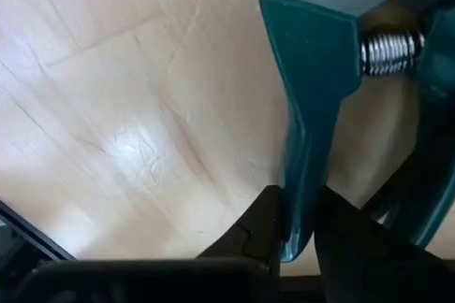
The z-distance from the camera to the spring is 0.065 m.
The maximum extent of the spring is roughly 0.013 m.
